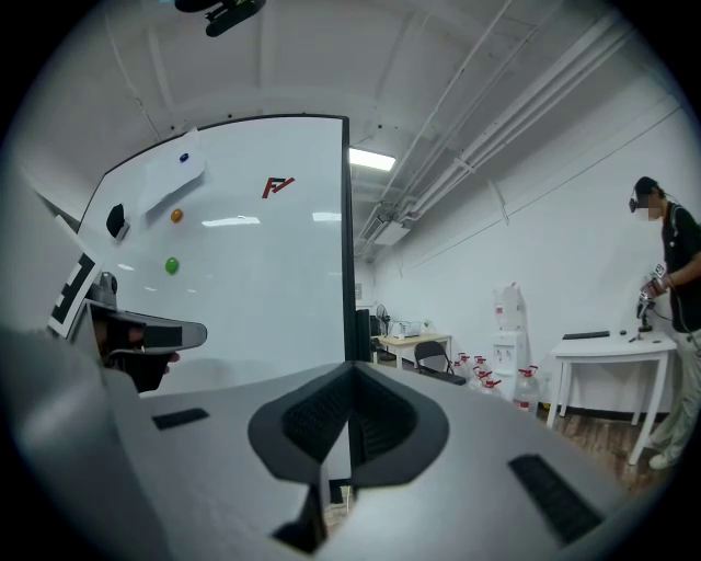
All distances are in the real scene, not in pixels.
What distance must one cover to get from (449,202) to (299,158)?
3029mm

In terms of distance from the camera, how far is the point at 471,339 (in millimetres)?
2011

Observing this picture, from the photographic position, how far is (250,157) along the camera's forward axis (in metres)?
0.306

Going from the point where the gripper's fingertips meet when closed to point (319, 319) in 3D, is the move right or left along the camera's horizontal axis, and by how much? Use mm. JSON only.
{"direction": "left", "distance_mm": 47}

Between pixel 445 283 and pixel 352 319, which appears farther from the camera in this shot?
pixel 445 283

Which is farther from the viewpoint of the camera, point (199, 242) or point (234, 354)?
point (199, 242)

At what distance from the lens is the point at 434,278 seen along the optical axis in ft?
9.549

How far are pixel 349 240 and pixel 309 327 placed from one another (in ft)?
0.538

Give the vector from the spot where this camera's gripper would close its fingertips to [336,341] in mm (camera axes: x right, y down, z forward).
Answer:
(-19, 43, 145)

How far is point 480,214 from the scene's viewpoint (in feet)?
6.353

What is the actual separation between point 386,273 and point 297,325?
4.698 metres

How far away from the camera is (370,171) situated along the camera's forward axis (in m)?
2.523

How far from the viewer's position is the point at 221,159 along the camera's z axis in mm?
292

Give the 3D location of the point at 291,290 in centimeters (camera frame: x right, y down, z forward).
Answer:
(-9.9, 1.7, 25.8)

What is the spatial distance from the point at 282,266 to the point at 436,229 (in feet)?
10.629

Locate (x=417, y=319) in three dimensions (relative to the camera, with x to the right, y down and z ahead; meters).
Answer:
(1.353, 0.819, 3.302)

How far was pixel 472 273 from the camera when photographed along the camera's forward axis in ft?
6.900

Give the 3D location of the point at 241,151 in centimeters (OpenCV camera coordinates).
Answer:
(-28.0, -32.3, 30.7)

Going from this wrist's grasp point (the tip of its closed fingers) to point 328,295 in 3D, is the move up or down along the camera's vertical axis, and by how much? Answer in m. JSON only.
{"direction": "up", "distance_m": 0.029}

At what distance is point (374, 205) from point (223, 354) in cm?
362.5

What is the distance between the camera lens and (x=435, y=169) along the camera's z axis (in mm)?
2295

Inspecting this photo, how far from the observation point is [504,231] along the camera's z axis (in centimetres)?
159.5

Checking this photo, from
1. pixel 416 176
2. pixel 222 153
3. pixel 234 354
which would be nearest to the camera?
pixel 234 354

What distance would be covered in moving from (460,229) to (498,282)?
1.046 meters

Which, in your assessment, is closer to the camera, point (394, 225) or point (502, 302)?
point (502, 302)

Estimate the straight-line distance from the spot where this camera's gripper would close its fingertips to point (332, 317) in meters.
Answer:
0.155

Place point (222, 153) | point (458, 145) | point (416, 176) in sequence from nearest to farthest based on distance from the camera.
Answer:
point (222, 153)
point (458, 145)
point (416, 176)
